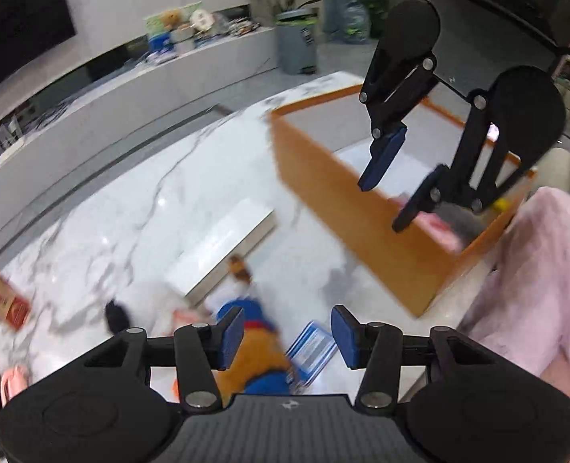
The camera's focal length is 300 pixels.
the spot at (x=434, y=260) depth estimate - 20.9 cm
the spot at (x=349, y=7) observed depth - 191.9 cm
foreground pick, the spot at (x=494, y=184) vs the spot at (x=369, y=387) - The spot at (x=369, y=387)
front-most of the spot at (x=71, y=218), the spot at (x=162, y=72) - The spot at (x=71, y=218)
